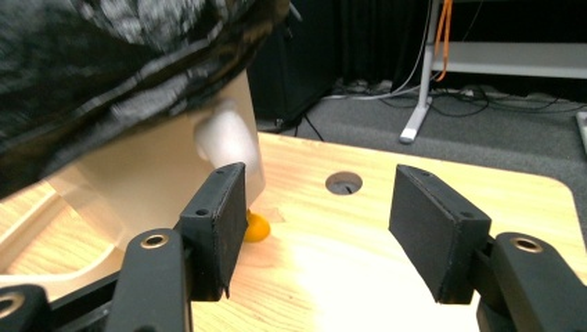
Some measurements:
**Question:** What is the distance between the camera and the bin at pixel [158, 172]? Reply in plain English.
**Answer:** Maybe 204 mm.

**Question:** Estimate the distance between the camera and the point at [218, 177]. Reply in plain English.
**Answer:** Looks like 92 mm.

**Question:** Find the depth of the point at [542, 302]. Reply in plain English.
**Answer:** It's 50 mm away.

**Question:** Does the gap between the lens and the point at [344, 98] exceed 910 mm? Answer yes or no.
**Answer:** Yes.

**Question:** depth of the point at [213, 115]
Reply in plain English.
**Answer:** Around 180 mm.

